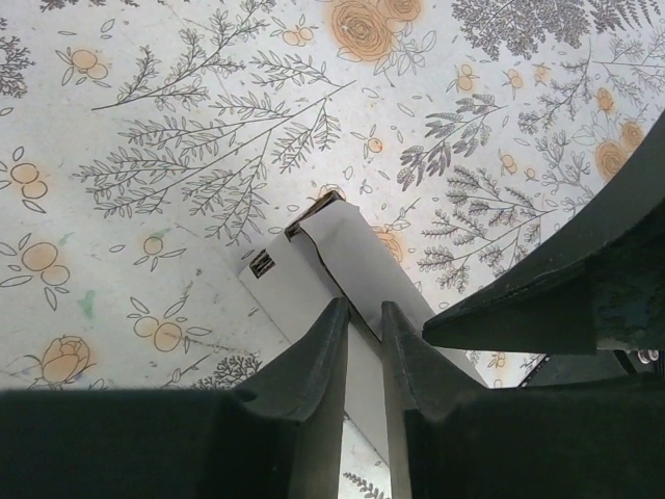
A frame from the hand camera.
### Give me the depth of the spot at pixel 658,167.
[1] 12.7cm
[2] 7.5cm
[2] 7.5cm

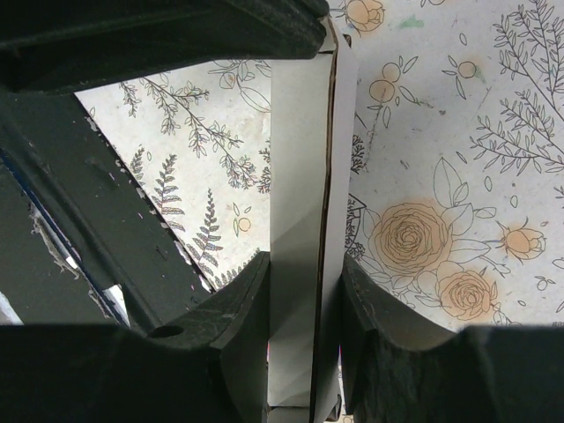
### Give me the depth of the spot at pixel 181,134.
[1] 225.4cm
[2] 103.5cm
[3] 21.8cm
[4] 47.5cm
[3] 21.8cm

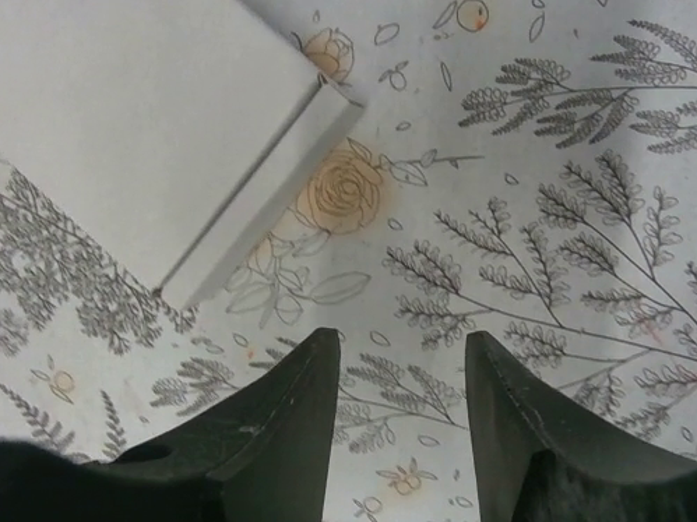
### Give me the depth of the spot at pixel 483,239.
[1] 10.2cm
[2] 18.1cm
[2] 18.1cm

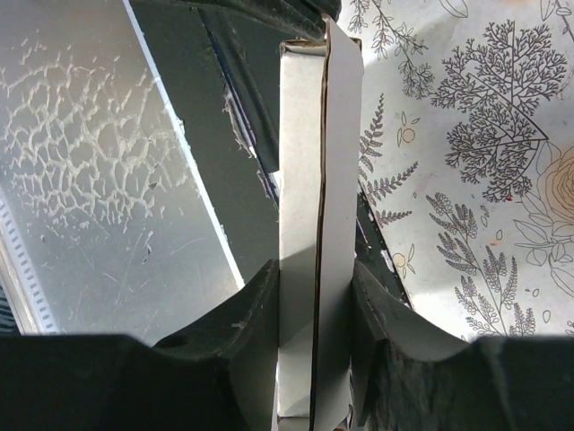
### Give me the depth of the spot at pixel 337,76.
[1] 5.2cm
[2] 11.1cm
[2] 11.1cm

